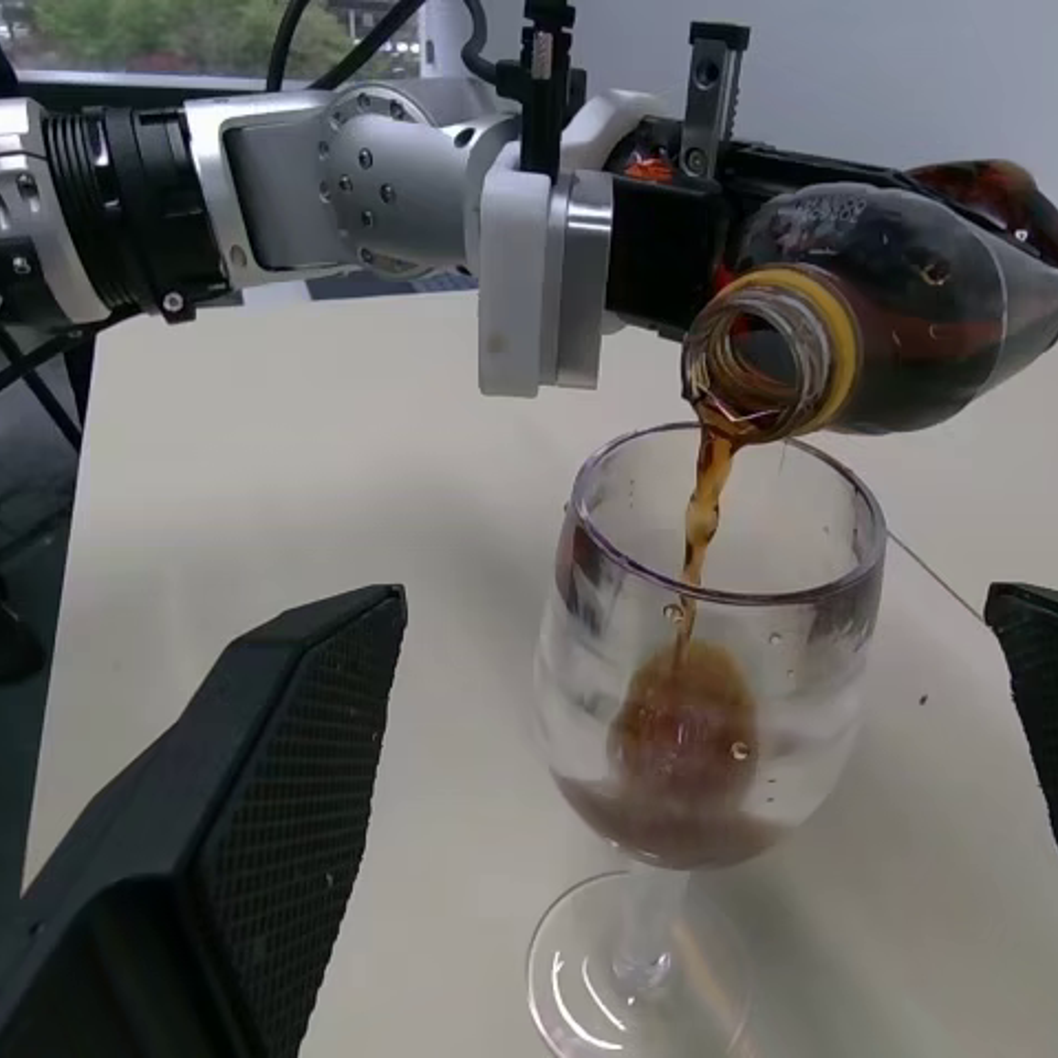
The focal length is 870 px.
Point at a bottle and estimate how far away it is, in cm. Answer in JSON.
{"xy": [823, 336], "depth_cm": 16.0}
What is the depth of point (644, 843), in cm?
17.7
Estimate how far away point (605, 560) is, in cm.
15.2
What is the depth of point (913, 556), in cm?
44.2
